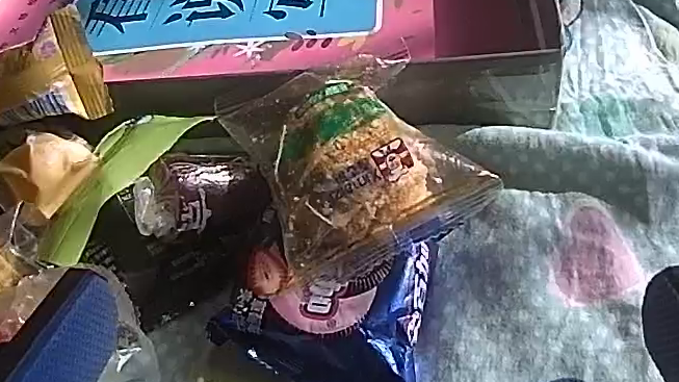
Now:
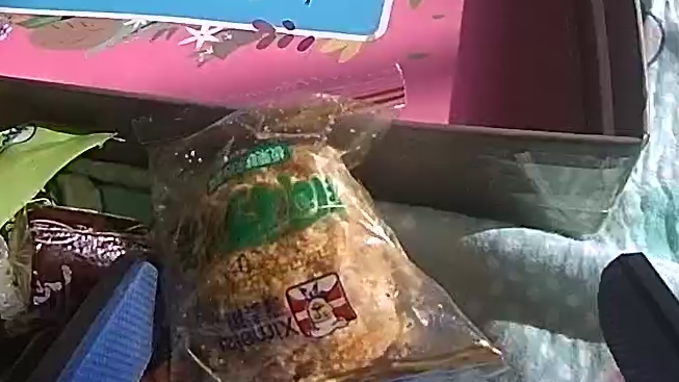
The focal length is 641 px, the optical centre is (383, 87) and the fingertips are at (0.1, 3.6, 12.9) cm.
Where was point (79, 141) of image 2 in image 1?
[188, 119]
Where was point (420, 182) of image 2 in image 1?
[425, 104]
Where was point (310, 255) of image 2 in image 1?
[378, 136]
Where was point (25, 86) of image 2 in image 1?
[142, 86]
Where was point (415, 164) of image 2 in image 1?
[421, 92]
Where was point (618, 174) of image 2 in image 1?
[551, 76]
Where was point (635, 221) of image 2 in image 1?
[577, 120]
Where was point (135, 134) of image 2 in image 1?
[219, 112]
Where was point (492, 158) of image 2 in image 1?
[468, 80]
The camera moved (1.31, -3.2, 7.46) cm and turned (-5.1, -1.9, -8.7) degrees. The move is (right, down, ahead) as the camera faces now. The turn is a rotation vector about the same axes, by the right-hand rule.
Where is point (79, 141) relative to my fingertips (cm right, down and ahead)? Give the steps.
In image 1: (188, 119)
Lens distortion: too large to triangulate
Estimated depth ≈ 13.5 cm
Right of the camera ≈ -7.0 cm
Down from the camera ≈ 1.2 cm
Offset = (right, down, depth) - fingertips = (-7.0, 1.2, 13.5) - (0.1, 3.6, 12.9) = (-7.1, -2.4, 0.6) cm
Between the fingers? no
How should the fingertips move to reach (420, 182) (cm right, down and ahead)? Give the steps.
In image 1: (425, 104)
Lens distortion: small
With the camera's turn undone = (425, 104) rotated by (5.1, 1.9, 8.7) degrees = (448, 55)
Shift in y = 55 - 182 = -127 px
Pixels from centre = 55 - 87 = -32 px
Depth = (focal length * move down - pixels from centre * move ahead) / shift = (641 * (-3.2) - (-32) * 7.46) / (-127) = (-2051.2 - (-238.72)) / (-127) = -1812.48 / (-127) = 14.3 cm
Right of the camera = (x - centre x) * depth / focal length = (420 - 383) * 14.3 / 641 = 0.8 cm
Down from the camera = (y - centre y) * depth / focal length = (182 - 87) * 14.3 / 641 = 2.1 cm
Offset = (right, down, depth) - fingertips = (0.8, 2.1, 14.3) - (0.1, 3.6, 12.9) = (0.7, -1.5, 1.4) cm
Between the fingers? no
